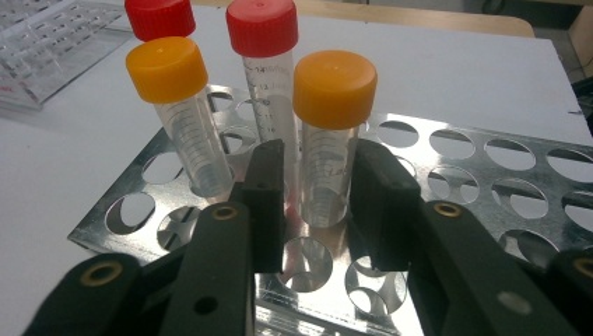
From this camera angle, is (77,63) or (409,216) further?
(77,63)

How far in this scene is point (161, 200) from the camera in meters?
0.120

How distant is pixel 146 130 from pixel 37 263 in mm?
121

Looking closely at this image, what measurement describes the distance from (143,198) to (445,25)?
41.3cm

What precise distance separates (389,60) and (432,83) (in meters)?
0.053

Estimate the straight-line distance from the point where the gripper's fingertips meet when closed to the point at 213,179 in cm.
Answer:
4.2

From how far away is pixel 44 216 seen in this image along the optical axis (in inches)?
8.14

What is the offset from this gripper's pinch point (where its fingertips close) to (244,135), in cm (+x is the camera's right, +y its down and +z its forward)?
(-3.3, -2.2, 2.9)

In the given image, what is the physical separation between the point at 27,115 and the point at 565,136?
1.509 feet

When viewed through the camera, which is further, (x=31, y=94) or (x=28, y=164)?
(x=31, y=94)

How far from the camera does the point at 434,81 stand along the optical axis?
285 millimetres

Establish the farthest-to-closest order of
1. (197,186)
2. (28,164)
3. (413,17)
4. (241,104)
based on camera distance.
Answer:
(413,17), (28,164), (241,104), (197,186)

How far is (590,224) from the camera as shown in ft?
0.597

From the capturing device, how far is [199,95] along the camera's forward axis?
0.092 metres

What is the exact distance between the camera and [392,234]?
0.076 meters

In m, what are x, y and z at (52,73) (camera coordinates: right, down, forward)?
(-0.234, -0.091, 0.290)

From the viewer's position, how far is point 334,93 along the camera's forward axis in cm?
7.0

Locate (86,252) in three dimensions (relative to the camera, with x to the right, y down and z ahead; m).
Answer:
(-0.131, 0.053, 0.188)

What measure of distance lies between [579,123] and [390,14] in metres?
0.275

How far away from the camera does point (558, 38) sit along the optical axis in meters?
1.644

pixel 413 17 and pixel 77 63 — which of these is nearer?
pixel 77 63

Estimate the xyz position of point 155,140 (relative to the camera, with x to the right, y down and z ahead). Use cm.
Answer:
(-6.6, -1.3, 14.3)

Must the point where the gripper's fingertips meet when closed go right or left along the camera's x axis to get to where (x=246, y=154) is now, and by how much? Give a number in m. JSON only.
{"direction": "left", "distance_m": 0.029}

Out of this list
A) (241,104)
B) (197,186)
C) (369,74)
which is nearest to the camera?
(369,74)

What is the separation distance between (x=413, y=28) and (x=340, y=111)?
1.123ft

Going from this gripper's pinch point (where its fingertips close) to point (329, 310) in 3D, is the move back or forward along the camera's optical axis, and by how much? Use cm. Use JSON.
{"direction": "back", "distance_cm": 2.5}

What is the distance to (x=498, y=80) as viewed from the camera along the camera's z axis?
0.926ft
